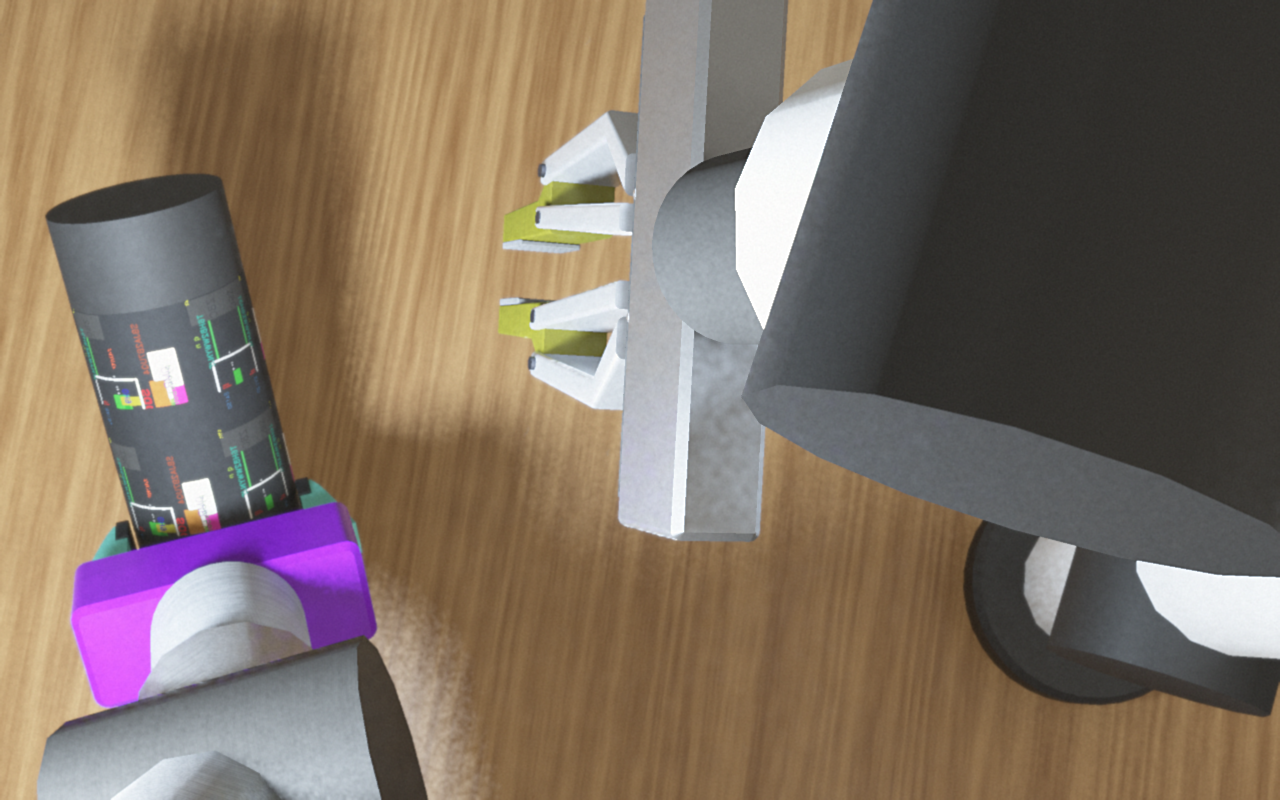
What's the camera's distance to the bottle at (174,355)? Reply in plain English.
Close to 0.705 metres.
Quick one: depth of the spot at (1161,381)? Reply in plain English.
Estimated at 0.231 metres.
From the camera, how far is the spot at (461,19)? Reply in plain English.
Roughly 0.951 metres from the viewpoint.
